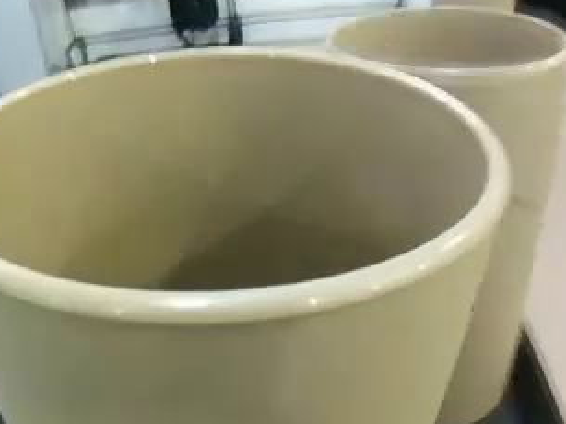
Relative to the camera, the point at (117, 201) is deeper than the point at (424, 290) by 0.057 m.
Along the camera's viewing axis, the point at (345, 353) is 0.064 m out.
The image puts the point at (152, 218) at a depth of 0.130 m.
